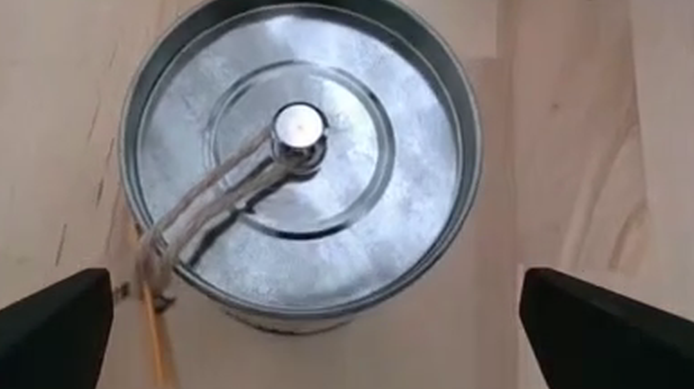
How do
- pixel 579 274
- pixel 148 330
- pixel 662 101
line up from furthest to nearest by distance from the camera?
pixel 662 101
pixel 579 274
pixel 148 330

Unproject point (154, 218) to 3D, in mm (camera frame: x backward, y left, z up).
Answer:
(-116, 40, -5)

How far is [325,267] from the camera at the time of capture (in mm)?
114

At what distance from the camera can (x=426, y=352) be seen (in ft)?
0.661

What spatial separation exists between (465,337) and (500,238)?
0.123 feet

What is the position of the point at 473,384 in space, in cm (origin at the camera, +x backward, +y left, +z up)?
(-20.1, -4.1, -6.3)

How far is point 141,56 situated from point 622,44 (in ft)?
0.616

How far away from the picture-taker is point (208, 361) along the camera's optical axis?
0.193 metres

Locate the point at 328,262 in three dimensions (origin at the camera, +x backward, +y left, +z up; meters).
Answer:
(-0.114, 0.004, -0.013)

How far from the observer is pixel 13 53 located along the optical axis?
215mm

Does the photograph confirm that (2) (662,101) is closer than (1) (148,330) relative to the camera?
No

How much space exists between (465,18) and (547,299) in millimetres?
161

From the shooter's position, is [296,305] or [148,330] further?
[148,330]

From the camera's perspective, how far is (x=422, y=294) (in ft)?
0.679

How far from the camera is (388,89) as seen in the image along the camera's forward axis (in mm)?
129

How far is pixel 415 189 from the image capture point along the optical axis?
12.2cm

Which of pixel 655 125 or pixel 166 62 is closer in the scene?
pixel 166 62

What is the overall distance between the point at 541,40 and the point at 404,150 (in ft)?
0.460

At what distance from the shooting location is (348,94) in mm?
127

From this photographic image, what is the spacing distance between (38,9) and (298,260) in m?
0.181

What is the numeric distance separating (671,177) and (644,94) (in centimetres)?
3.3

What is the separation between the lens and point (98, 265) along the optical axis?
0.646ft

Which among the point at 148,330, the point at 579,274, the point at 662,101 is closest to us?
the point at 148,330
